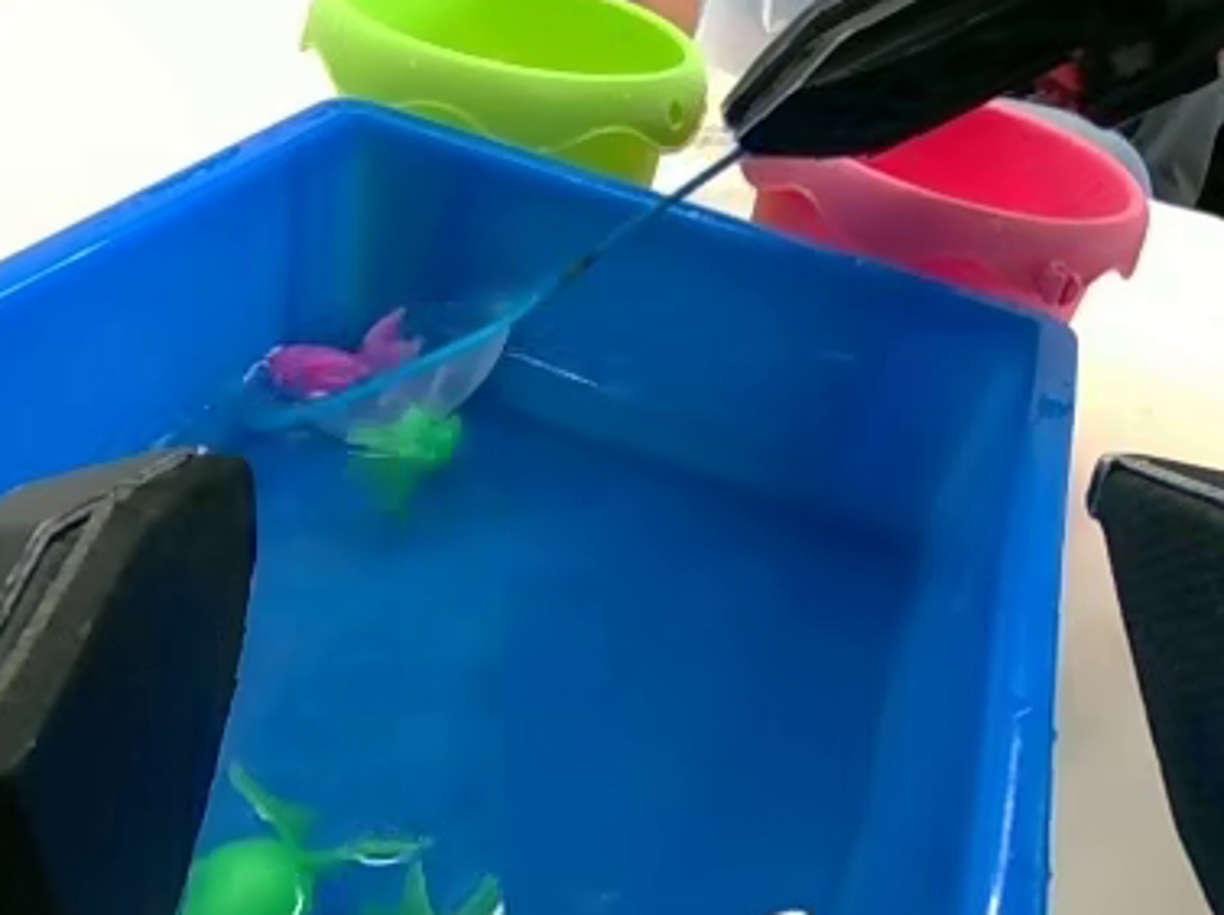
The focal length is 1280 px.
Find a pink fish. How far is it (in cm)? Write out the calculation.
Position in the image: (300, 368)
Opposite edges: (271, 381), (404, 338)
Span in pixels = √((404 - 271)² + (381 - 338)²) = 140 px
Actual span ≈ 3.5 cm
Distance = focal length · actual span / span in pixels = 1280 · 3.5 / 140 = 32.0 cm
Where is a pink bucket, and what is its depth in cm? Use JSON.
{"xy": [1043, 228], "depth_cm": 24.9}
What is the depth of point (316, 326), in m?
0.321
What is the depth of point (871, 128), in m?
0.273
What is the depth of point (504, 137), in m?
0.311
